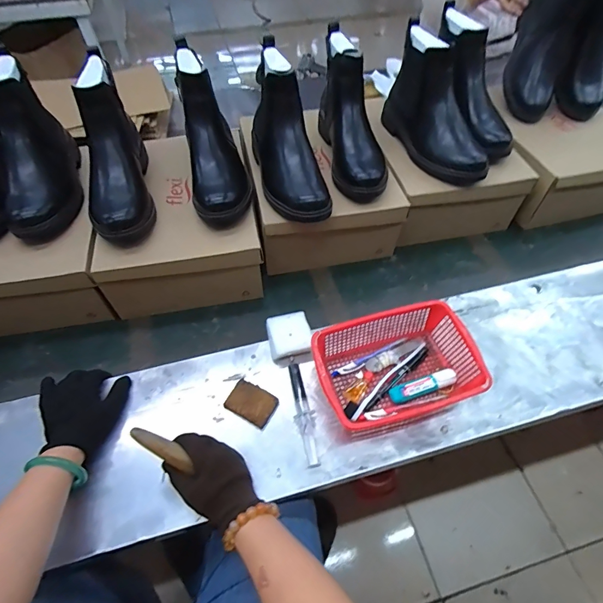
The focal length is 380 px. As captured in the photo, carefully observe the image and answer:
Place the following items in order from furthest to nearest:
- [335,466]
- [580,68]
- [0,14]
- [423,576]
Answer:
[0,14] → [423,576] → [580,68] → [335,466]

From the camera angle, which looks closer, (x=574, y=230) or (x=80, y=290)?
(x=80, y=290)

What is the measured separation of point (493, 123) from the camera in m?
0.699

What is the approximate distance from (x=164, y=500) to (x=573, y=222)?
36.57 inches

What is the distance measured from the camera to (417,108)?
0.702m

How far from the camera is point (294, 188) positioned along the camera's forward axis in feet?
2.028

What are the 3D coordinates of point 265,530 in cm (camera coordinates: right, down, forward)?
(-3.8, 24.6, 41.2)

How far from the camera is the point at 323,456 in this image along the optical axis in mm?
527

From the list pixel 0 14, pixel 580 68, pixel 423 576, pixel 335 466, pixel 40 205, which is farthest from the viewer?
pixel 0 14

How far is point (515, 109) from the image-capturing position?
2.744ft

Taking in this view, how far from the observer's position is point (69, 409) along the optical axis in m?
0.521

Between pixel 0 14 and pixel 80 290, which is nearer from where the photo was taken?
pixel 80 290

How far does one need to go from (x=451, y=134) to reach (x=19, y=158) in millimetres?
692

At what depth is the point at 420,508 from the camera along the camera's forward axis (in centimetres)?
117.2

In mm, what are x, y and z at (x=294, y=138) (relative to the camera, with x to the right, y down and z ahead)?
(-12, -256, 602)

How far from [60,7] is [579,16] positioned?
219.7 centimetres

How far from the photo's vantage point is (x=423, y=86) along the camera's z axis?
679 mm

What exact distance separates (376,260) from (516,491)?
3.141 feet

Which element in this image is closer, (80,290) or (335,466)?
(335,466)

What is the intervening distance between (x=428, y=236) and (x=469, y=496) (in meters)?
0.895

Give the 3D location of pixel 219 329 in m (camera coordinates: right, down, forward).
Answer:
(-0.142, 0.048, 0.664)

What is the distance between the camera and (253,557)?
0.395 m

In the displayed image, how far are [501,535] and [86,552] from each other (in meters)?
1.154
